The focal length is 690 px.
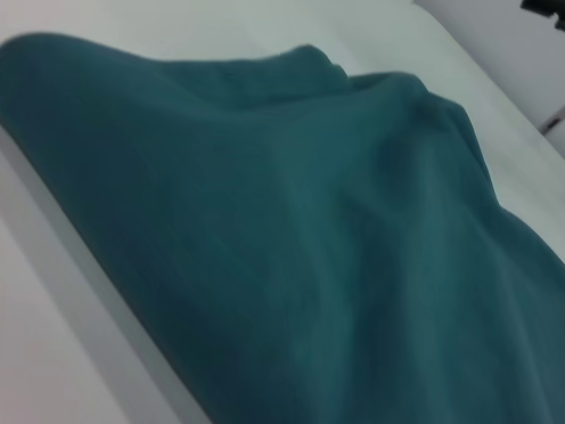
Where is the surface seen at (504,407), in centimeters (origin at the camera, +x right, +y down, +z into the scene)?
(8.4, 7.5, 26.9)

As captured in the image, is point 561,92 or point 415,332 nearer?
point 415,332

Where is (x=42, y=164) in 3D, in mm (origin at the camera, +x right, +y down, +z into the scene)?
(-81, -16, 235)

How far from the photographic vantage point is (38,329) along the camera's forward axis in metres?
0.201

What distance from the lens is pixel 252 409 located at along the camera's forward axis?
0.211 metres

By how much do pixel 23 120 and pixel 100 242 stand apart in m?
0.053

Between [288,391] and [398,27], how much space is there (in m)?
0.495

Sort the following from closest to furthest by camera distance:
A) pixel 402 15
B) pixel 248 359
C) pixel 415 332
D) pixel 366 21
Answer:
pixel 248 359 → pixel 415 332 → pixel 366 21 → pixel 402 15

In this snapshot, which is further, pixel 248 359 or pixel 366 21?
pixel 366 21

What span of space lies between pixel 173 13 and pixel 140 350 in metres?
0.225

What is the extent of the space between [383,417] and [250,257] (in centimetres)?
6.6

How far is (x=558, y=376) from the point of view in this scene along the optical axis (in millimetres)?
337

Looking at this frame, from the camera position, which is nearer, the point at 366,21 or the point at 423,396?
the point at 423,396

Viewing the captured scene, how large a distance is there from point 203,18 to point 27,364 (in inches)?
10.28

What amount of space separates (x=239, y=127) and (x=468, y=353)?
0.423 feet

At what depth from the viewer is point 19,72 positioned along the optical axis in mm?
236

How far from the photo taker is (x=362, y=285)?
265mm

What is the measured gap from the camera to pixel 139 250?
21.9 centimetres

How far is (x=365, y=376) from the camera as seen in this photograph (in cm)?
23.3

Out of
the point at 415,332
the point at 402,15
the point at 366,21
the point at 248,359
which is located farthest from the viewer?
the point at 402,15

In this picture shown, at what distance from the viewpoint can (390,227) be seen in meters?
0.292

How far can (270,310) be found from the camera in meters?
0.219

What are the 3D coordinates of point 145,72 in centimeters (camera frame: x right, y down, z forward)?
(-5.3, -5.4, 26.6)
